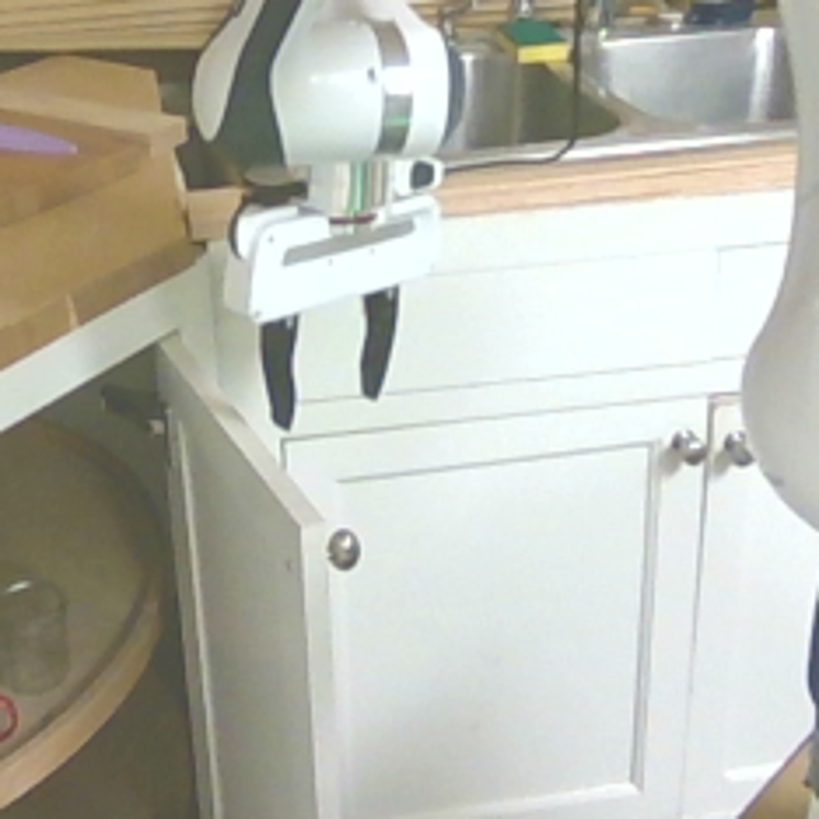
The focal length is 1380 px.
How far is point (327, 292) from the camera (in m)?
1.051
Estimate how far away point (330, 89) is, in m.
0.891
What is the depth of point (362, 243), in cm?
106.5
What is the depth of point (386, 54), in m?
0.904
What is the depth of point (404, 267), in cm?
109.8
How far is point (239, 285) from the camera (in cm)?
100.8
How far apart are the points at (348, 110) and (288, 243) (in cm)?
15.3
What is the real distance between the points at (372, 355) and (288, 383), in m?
0.092
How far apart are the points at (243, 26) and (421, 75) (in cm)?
12.7
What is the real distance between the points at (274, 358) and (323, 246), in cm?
9.5
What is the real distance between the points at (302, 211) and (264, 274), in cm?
5.6
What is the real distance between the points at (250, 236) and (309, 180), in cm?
6.3
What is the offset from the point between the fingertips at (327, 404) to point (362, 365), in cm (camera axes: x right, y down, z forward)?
3.0, -2.9, 1.9
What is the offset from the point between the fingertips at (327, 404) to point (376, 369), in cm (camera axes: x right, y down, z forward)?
4.0, -2.7, 1.0
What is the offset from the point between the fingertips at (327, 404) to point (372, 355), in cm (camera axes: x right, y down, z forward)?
3.7, -3.9, 0.7
